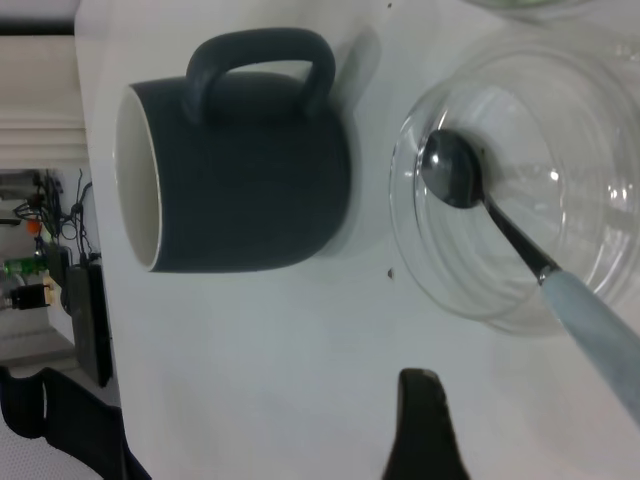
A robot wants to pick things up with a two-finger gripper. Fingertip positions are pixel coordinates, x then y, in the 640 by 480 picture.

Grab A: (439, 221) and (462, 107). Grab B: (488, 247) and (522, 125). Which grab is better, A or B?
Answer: A

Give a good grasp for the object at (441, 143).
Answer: [[441, 227], [472, 104]]

